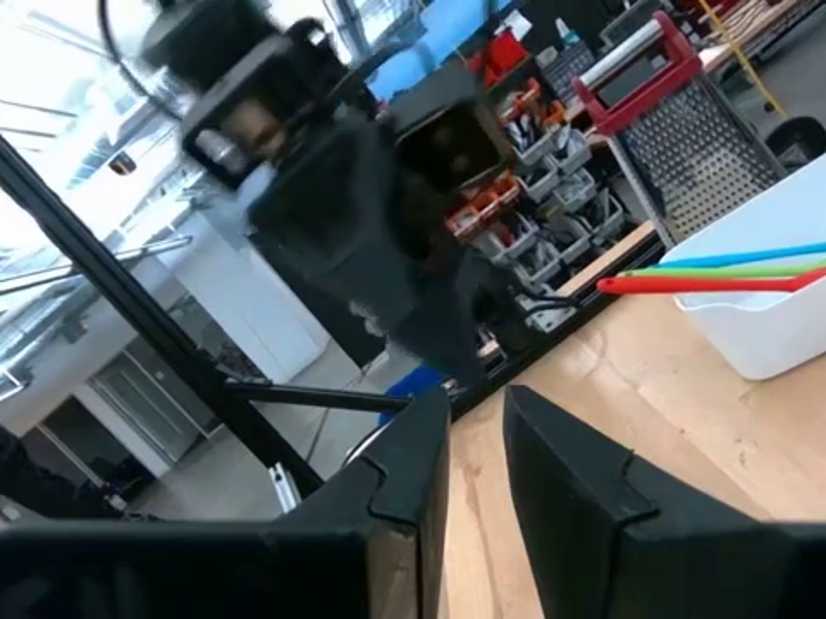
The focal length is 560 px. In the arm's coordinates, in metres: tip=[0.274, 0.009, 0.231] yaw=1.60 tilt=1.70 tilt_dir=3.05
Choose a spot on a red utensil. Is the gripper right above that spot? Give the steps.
Red utensil: pixel (628, 284)
Spot straight below the gripper: below the image
Offset right in the image ≈ 0.112 m
Offset up in the image ≈ 0.357 m
Image right, in the arm's axes = (cos(yaw), sin(yaw)) = (cos(1.60), sin(1.60)) = (-0.029, 1.000)
Image up, in the arm's axes = (-sin(yaw), cos(yaw)) = (-1.000, -0.029)
Move = offset right × image right + offset up × image up = 0.112 × (-0.029, 1.000) + 0.357 × (-1.000, -0.029) = (-0.360, 0.102) m
New position = tip + move = (0.274, 0.009) + (-0.360, 0.102) = (-0.086, 0.111) m
Length of the move = √((-0.360)² + 0.102²) = 0.374 m
Lined up (within 0.02 m)? 0.374 ≥ 0.02, so no
